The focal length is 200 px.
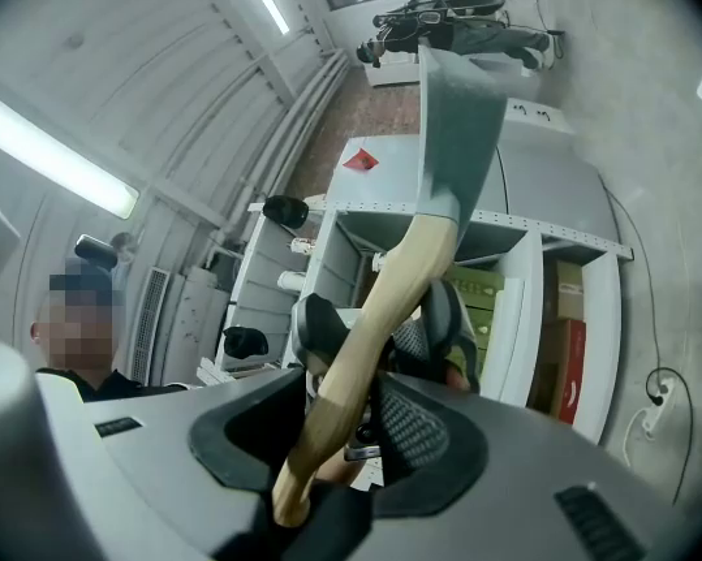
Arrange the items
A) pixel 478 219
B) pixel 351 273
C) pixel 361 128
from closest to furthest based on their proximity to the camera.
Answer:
pixel 478 219, pixel 351 273, pixel 361 128

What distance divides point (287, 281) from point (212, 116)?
1.84 metres

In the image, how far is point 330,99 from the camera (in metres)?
2.33

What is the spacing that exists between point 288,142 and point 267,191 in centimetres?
69.0

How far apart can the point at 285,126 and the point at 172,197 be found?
4.988ft

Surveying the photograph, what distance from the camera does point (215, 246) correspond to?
139.8 cm

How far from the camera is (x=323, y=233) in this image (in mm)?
879

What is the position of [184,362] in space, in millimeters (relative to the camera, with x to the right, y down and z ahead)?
(-1359, 687, 1246)

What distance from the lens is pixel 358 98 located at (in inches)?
86.35

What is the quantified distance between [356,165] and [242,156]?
157.2cm

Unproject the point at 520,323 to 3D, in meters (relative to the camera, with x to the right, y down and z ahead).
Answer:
(0.605, 0.156, 0.575)

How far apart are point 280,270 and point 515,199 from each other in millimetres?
1303

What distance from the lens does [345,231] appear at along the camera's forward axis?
3.480 feet

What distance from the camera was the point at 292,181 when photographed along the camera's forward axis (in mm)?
2013

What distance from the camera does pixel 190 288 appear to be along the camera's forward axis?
4.143 feet

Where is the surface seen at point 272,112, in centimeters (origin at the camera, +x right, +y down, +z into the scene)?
(-94.8, -207.2, 185.7)

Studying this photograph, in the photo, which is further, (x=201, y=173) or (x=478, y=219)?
(x=201, y=173)

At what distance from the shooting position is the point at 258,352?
0.80 meters

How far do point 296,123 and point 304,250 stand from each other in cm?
210.9

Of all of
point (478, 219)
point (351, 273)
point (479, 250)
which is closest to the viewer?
point (478, 219)

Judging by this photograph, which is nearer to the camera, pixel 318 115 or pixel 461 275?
pixel 461 275

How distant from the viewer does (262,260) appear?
107.5cm

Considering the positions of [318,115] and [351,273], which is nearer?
[351,273]
